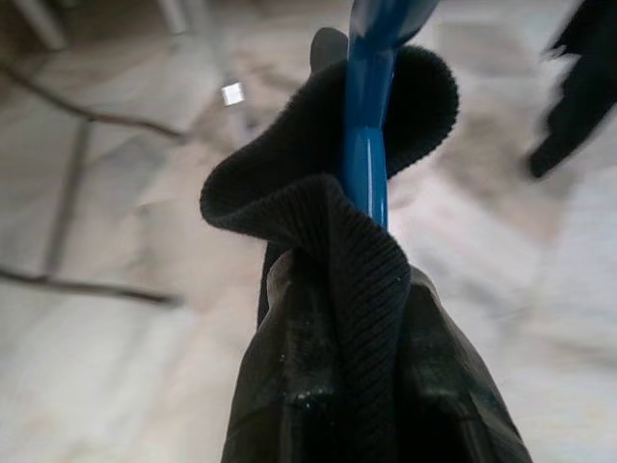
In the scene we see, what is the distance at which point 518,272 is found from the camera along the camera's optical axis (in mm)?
777

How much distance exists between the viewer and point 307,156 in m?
0.094

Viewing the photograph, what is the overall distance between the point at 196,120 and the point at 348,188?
1.001m

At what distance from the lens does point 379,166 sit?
3.11 inches

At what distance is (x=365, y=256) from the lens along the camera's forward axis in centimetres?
6.0

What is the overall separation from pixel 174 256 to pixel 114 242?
5.53 inches

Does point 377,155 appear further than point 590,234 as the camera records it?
No

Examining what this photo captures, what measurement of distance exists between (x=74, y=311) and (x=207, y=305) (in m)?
0.277

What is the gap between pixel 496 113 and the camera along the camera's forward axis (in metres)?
0.963

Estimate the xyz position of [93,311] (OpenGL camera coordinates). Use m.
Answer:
(-0.440, -0.162, -0.787)

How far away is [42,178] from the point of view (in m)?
0.917

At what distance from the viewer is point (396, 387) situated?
56 millimetres

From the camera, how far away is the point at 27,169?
935 millimetres

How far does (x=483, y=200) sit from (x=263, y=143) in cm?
85.2

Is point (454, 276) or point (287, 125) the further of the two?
point (454, 276)

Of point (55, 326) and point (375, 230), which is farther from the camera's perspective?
point (55, 326)

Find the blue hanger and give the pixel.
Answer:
(368, 144)

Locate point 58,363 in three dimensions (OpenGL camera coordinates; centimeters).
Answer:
(-49.9, -26.1, -76.5)
